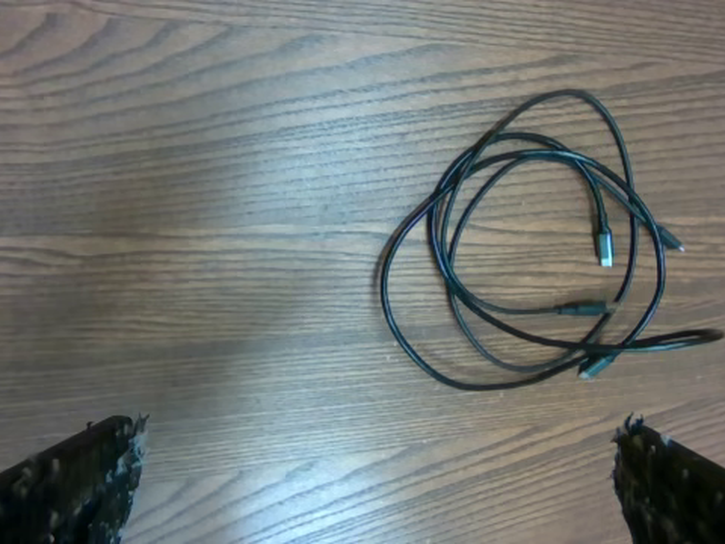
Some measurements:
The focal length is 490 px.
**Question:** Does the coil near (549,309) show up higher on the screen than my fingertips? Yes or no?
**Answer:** Yes.

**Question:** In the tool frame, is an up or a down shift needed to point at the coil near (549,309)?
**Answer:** Down.

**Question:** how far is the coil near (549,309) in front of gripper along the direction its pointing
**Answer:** 25.5 centimetres.

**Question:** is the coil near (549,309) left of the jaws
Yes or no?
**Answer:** No.

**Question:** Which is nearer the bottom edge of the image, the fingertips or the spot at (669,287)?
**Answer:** The fingertips.

